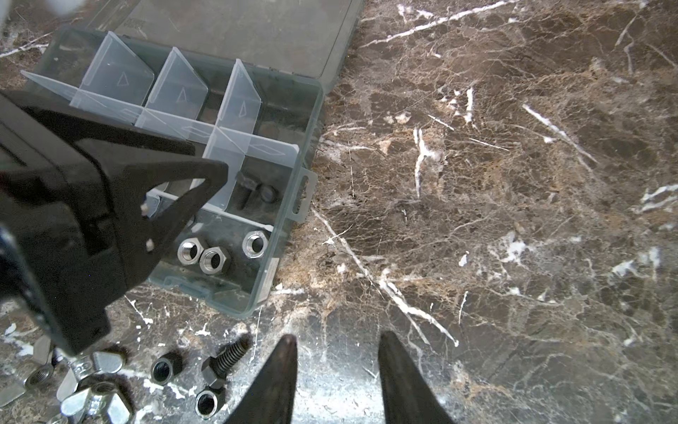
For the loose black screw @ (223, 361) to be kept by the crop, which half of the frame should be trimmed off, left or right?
Right
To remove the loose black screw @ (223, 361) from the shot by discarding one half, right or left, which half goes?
Left
